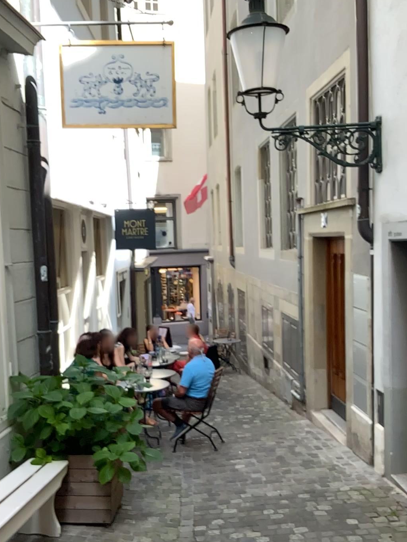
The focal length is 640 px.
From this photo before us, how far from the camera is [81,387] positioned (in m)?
4.51

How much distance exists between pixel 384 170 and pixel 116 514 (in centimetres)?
326

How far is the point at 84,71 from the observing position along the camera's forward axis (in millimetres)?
4709

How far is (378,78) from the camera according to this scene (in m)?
5.10

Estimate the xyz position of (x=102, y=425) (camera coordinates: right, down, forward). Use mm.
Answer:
(-737, 1122, 4564)

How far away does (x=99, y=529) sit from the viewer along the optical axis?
4235 mm

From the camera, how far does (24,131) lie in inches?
197

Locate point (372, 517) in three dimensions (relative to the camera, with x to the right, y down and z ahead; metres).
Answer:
(1.16, 1.69, 4.30)

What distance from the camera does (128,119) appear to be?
4.74 meters

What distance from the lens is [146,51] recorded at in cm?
472

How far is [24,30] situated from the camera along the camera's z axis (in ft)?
14.2

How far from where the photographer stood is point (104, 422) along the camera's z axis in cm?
452

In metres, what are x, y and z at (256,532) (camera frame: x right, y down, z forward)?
(0.35, 1.74, 4.16)
